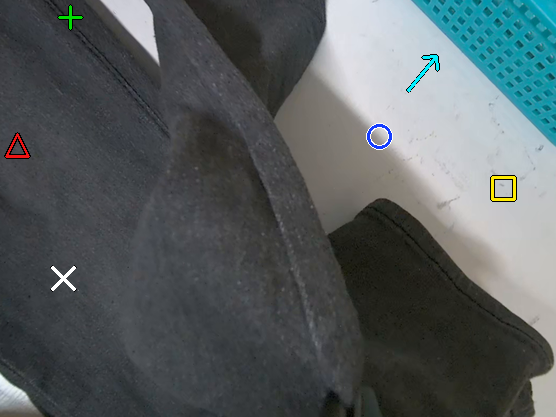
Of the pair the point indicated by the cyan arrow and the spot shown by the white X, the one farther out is the point indicated by the cyan arrow.
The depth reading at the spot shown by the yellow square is 274 mm.
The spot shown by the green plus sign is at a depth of 252 mm.
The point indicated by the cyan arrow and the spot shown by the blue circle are 89 mm apart.
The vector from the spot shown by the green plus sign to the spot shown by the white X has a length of 151 mm.
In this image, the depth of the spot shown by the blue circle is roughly 273 mm.
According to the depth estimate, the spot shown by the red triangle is 239 mm from the camera.
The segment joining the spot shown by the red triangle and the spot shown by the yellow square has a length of 339 mm.
